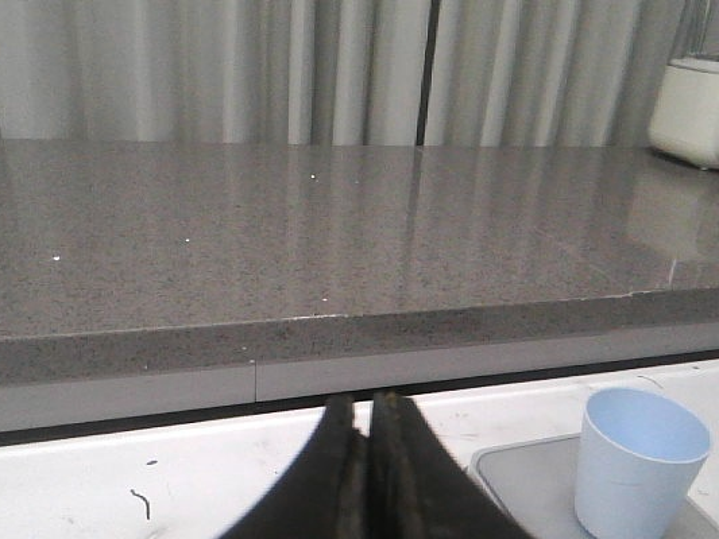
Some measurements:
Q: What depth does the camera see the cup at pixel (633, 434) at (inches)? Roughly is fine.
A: 17 inches
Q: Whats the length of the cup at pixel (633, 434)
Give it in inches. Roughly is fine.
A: 4 inches
